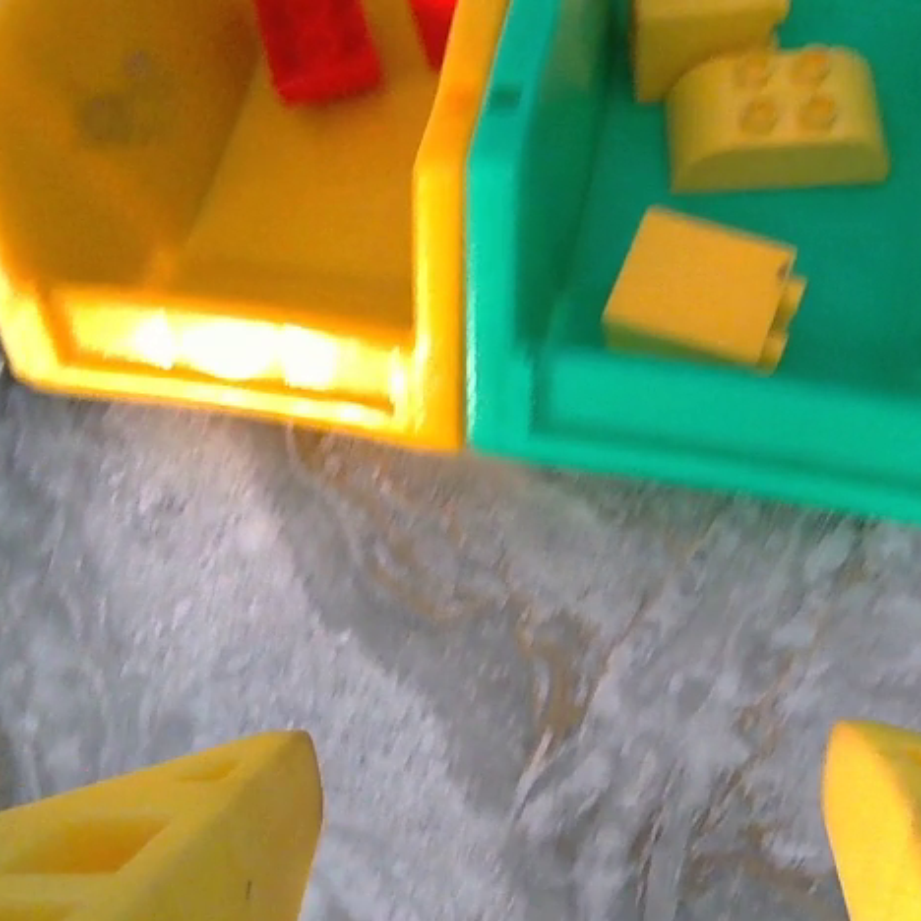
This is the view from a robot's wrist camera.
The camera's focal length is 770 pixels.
In this image, would the yellow lego at pixel (760, 117) be right or left of the yellow-orange plastic bin at pixel (182, 237)?
Answer:
right
Is the yellow lego at pixel (760, 117) less than 5.5 cm wide? Return a boolean.
Answer:
True
